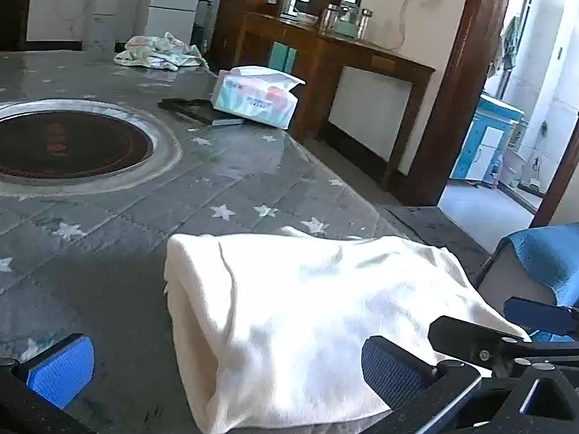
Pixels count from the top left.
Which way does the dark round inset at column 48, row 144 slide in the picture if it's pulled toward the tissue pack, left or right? right
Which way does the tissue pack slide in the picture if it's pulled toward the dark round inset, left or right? left
